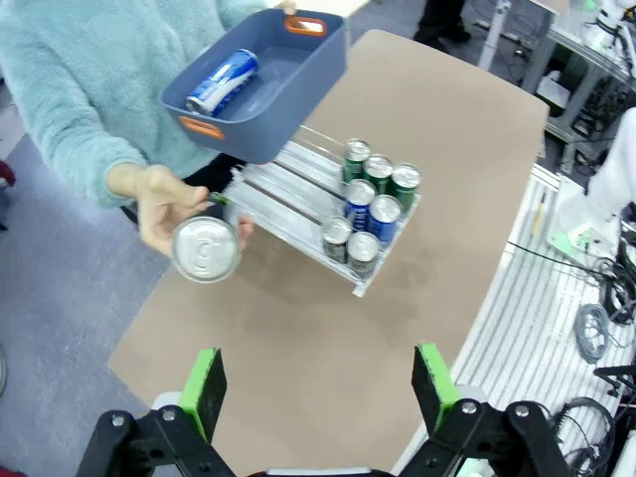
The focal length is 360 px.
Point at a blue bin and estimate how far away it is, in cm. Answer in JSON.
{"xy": [256, 128], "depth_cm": 43.8}
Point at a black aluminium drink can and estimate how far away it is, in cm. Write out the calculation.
Position in the image: (336, 228)
Opposite edges: (322, 239), (348, 239)
Size in the image = 348 - 322 = 26 px
True size: about 4.3 cm
Distance = focal length * true size / size in the image = 360 * 4.3 / 26 = 59.5 cm
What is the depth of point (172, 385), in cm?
63.8
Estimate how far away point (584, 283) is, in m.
0.779
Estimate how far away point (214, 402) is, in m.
0.123
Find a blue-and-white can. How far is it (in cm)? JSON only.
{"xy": [215, 91], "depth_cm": 51.4}
